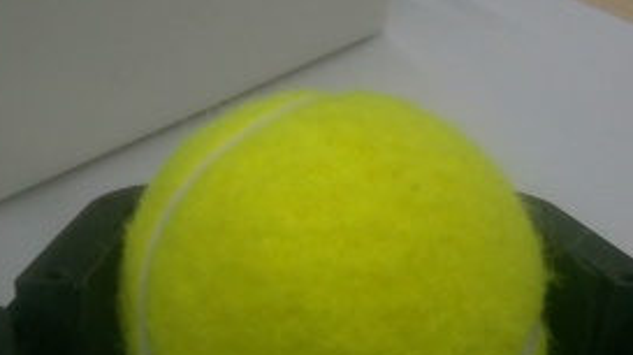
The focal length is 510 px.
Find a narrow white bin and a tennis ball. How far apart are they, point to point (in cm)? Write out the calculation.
Narrow white bin: pixel (10, 33), depth ≈ 17.4 cm
Tennis ball: pixel (335, 279), depth ≈ 6.5 cm
Offset across the image ≈ 11.8 cm
Depth offset = 17.4 - 6.5 = 10.9 cm
Straight-line distance = sqrt(offset across the image^2 + depth offset^2) = sqrt(11.8^2 + 10.9^2) = 16.1 cm
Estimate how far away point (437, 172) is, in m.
0.069
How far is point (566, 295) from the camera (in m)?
0.075
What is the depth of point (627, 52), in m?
0.293
